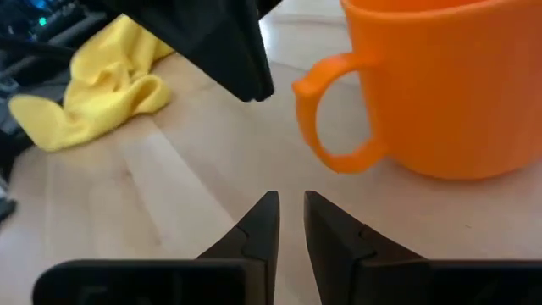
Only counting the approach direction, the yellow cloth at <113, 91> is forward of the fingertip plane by 27 cm.
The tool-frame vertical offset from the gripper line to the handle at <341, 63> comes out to 5 cm up.
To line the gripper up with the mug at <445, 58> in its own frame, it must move 5 cm up.
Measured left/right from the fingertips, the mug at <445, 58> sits 5 cm right.
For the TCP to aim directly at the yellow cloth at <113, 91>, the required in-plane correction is 22 cm left and 1 cm up.
